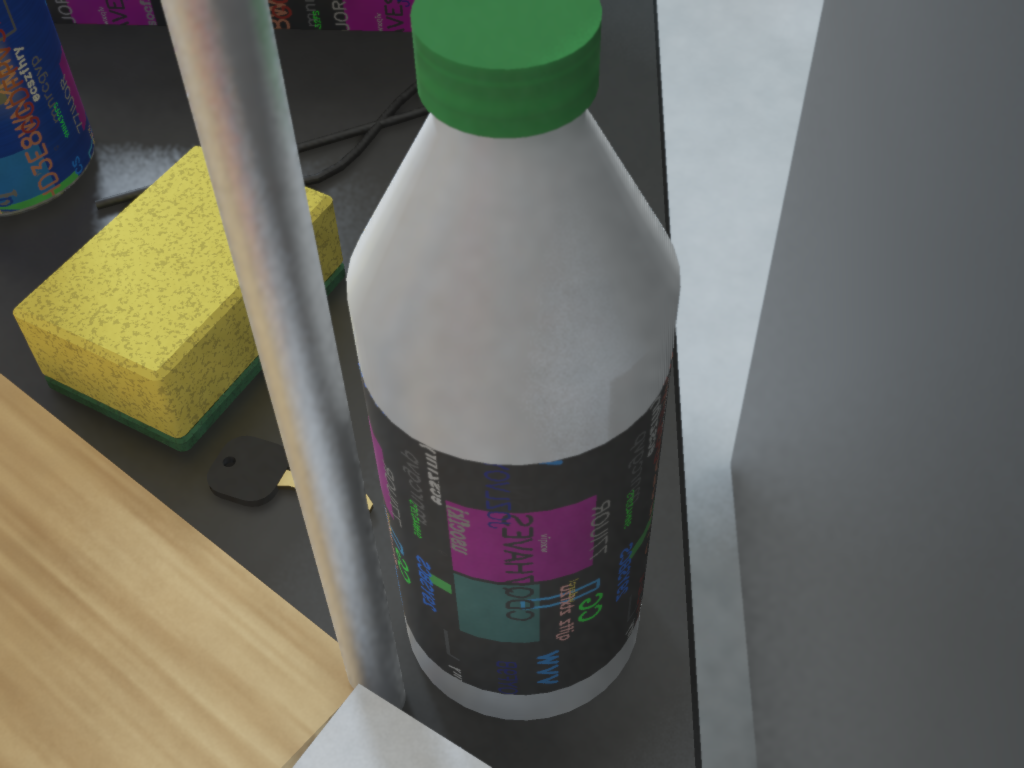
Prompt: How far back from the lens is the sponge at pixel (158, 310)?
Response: Roughly 361 millimeters.

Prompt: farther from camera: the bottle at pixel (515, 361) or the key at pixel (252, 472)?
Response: the key

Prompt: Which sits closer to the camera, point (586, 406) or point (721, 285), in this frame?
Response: Point (586, 406) is closest.

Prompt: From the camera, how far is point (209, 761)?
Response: Estimated at 293 millimeters.

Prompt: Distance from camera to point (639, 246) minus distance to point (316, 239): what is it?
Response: Depth difference is -176 millimeters.

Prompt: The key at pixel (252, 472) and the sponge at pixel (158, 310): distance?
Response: Looks like 56 millimeters.

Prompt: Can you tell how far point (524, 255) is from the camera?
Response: Around 203 millimeters.

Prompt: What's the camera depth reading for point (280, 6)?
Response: 507 millimeters or so.

